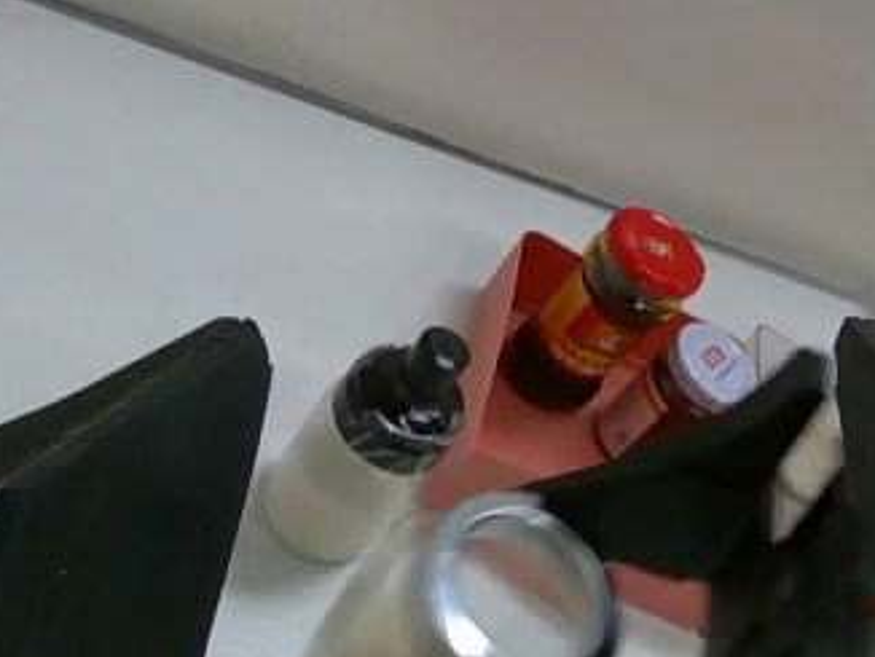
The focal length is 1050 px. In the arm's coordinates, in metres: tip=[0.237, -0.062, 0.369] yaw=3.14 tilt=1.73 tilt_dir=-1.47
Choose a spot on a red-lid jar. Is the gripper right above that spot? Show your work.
Red-lid jar: pixel (640, 269)
Spot straight below the gripper: below the image
Error right in the image ≈ 0.180 m
Error up in the image ≈ 0.330 m
Image right, in the arm's axes = (cos(yaw), sin(yaw)) = (cos(3.14), sin(3.14)) = (-1.000, 0.002)
Image up, in the arm's axes = (-sin(yaw), cos(yaw)) = (-0.002, -1.000)
Move = error right · image right + error up · image up = 0.180 · (-1.000, 0.002) + 0.330 · (-0.002, -1.000) = (-0.181, -0.330) m
Target = tip + move = (0.237, -0.062) + (-0.181, -0.330) = (0.056, -0.392) m
Length of the move = √((-0.181)² + (-0.330)²) = 0.376 m
Lined up (within 0.02 m)? 0.376 ≥ 0.02, so no
